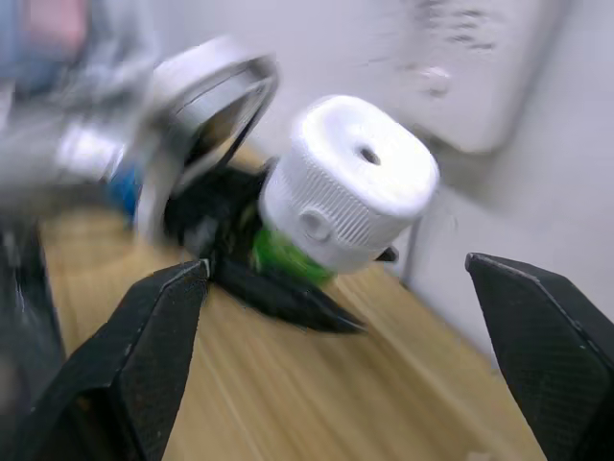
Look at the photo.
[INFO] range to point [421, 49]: 216 millimetres
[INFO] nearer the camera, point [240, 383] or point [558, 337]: point [558, 337]
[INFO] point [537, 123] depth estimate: 209 millimetres
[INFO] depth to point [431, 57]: 212 millimetres
